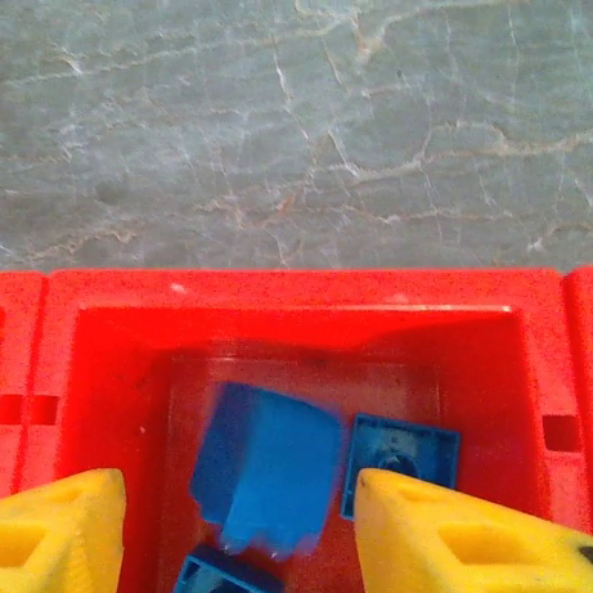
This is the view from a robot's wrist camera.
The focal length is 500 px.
**how to center the jaws on the glossy red containers @ (286,291)? left or right, up or down, how much
I need it in mm. Reply in plain English.**
Pointing the fingers straight at the glossy red containers @ (286,291) calls for a shift of 10 mm right and 24 mm up.

**how far left-right is the blurred blue lego @ (268,483) relative to the hand
I need it in mm. Reply in plain English.**
The lateral shift required before the jaws line up with the blurred blue lego @ (268,483) is 7 mm right.

**In the approach direction, what's the distance between the fingertips and the glossy red containers @ (286,291), in mm? Reply in plain English.**
Projected onto the approach axis, the distance from the fingertips to the glossy red containers @ (286,291) comes to 37 mm.

**How far must the end effector move forward until its tips are level with the blurred blue lego @ (268,483), in mm? Reply in plain English.**
The axial distance from the jaws to the blurred blue lego @ (268,483) is 33 mm.

